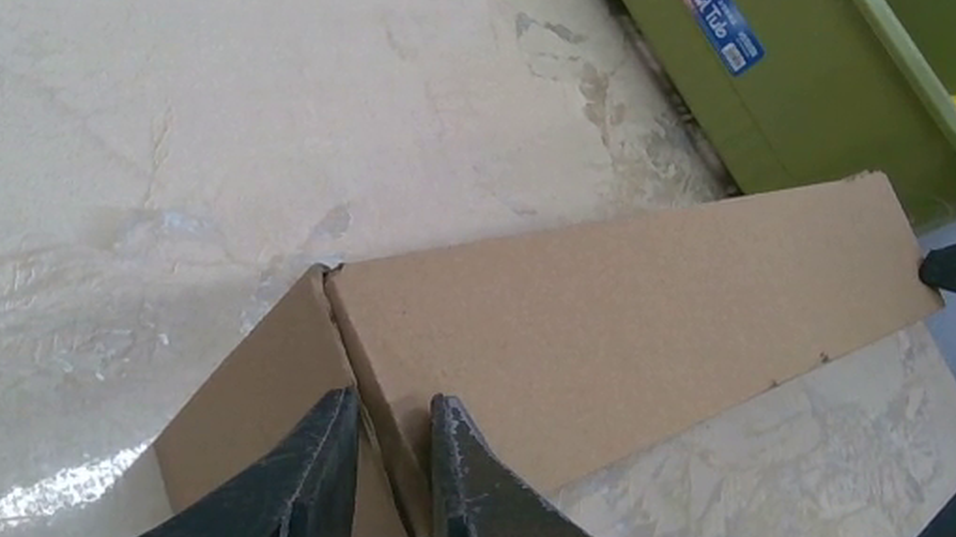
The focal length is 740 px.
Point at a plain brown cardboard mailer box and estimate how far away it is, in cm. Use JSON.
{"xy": [590, 340], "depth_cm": 18.4}
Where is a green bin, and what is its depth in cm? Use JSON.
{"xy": [857, 66], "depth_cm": 44.9}
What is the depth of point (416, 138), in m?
0.432
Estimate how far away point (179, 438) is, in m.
0.256
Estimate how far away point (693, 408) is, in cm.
19.3
